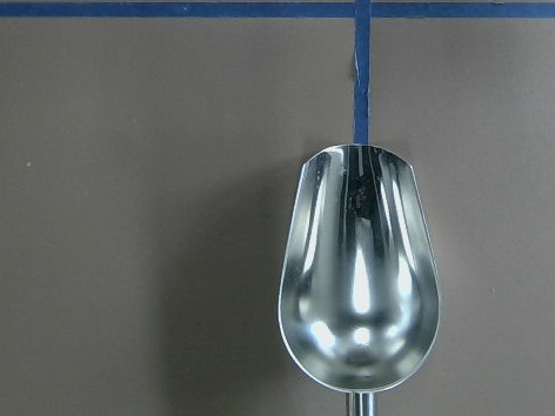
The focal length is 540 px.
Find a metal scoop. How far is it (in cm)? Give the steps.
Pixel: (359, 292)
Edge pixels: (281, 286), (436, 286)
Span in pixels = 436 − 281 = 155 px
Physical span ≈ 9.4 cm
Distance = focal length × physical span ÷ span in pixels = 540 × 9.4 ÷ 155 = 32.7 cm
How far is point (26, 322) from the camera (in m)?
0.369
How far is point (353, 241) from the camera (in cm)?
33.8
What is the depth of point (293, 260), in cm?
33.1
